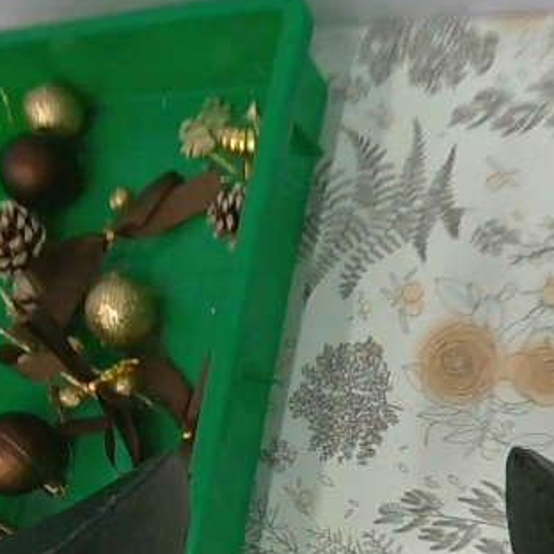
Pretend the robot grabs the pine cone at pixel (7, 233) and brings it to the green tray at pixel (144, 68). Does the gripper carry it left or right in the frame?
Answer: Right
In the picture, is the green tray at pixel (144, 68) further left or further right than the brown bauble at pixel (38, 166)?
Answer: Right
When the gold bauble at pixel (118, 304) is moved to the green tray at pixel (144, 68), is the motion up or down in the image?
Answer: Up
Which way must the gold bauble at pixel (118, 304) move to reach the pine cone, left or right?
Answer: Left
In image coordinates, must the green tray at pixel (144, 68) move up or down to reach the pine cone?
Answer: Down
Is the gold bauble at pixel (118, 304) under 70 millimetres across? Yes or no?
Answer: Yes
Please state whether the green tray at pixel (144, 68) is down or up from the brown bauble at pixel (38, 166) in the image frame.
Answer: Up
